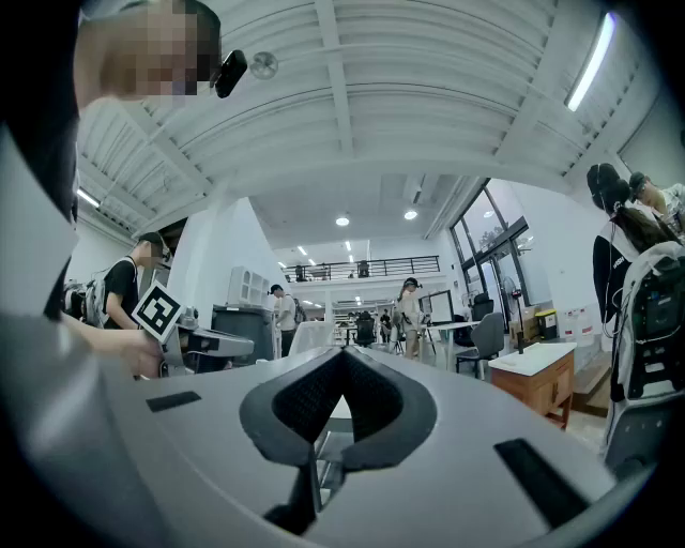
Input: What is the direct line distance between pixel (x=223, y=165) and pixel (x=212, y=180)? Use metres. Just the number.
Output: 0.33
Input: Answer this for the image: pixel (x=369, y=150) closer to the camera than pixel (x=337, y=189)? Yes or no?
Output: yes
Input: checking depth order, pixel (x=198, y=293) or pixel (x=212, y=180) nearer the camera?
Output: pixel (x=198, y=293)
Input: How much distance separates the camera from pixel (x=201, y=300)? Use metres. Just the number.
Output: 1.22
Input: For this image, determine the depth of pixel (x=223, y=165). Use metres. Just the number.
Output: 1.51
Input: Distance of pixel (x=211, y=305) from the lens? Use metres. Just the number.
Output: 1.33
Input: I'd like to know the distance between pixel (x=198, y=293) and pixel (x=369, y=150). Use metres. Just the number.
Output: 2.18
